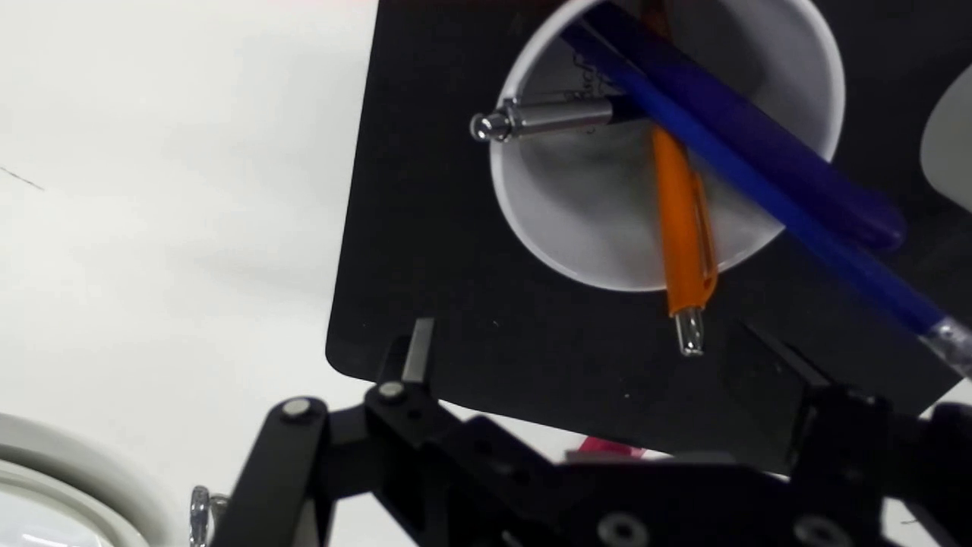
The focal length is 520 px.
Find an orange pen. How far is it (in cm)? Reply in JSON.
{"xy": [683, 211], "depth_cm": 15.4}
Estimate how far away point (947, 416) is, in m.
0.109
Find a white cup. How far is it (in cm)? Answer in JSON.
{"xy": [572, 177], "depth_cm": 20.1}
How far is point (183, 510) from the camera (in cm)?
44.1
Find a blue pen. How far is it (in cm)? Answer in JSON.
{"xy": [852, 210], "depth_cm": 12.2}
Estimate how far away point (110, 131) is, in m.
0.250
